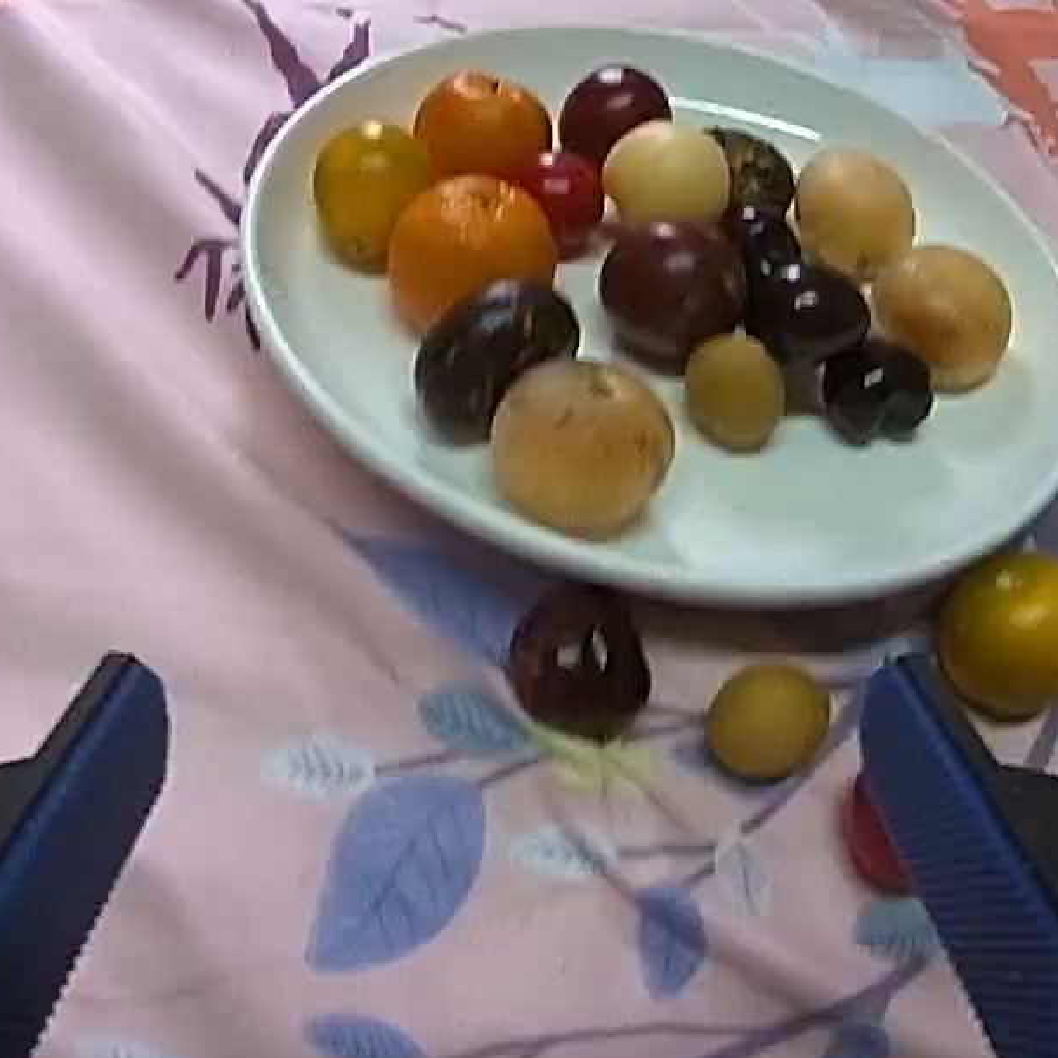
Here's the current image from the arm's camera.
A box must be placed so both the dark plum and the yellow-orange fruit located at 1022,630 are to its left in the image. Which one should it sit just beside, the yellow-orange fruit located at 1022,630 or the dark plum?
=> the yellow-orange fruit
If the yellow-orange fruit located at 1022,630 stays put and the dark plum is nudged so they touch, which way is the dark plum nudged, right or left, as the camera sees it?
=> right
